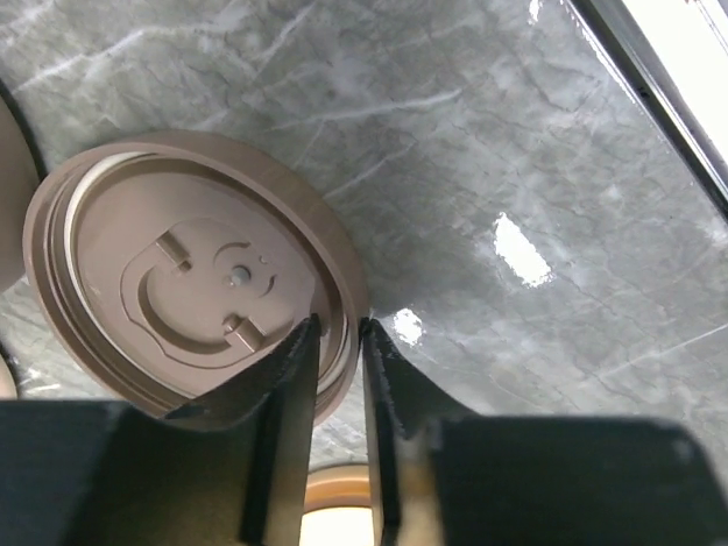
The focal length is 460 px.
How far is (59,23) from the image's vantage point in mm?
128

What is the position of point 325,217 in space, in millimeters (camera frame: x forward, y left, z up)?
(136, 11, 17)

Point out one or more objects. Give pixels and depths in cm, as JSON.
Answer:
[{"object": "lid", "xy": [186, 282], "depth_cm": 15.9}]

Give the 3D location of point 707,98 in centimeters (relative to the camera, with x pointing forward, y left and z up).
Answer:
(10.7, -8.1, 4.1)

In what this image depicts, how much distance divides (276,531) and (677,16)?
5.29 inches

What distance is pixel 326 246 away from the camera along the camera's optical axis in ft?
0.434

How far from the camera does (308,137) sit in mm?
130

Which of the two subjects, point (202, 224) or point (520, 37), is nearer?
point (520, 37)

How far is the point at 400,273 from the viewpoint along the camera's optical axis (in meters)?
0.147

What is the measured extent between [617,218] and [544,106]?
0.038m

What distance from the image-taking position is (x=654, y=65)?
10.5cm

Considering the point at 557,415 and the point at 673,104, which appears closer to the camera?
the point at 673,104

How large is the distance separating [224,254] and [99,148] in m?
0.047

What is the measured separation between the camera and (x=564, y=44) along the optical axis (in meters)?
0.107

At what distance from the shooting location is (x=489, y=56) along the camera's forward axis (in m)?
0.111

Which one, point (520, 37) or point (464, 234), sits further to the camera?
point (464, 234)

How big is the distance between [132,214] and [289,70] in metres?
0.070

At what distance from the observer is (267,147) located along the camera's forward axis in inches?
5.28
